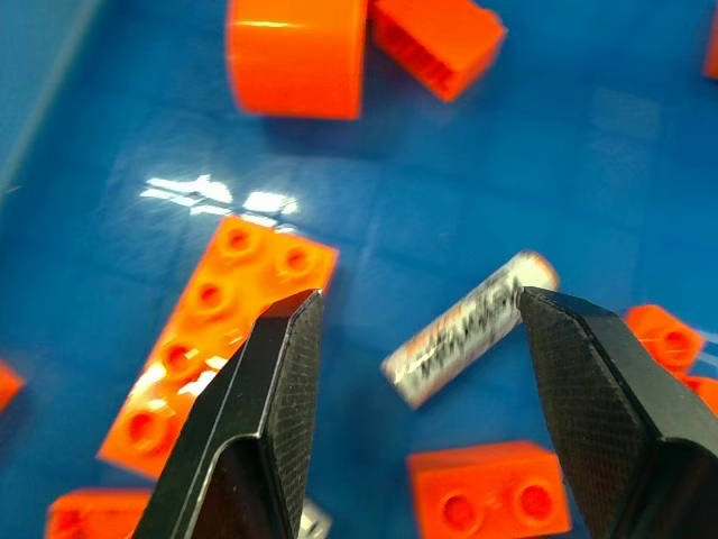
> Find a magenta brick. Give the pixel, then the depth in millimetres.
magenta brick not found
> does point [439, 498] sit further than 240 mm away from the lens
True or false?
false
> Where in the image can you see the long brick?
[219, 338]
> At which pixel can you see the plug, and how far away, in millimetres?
plug not visible
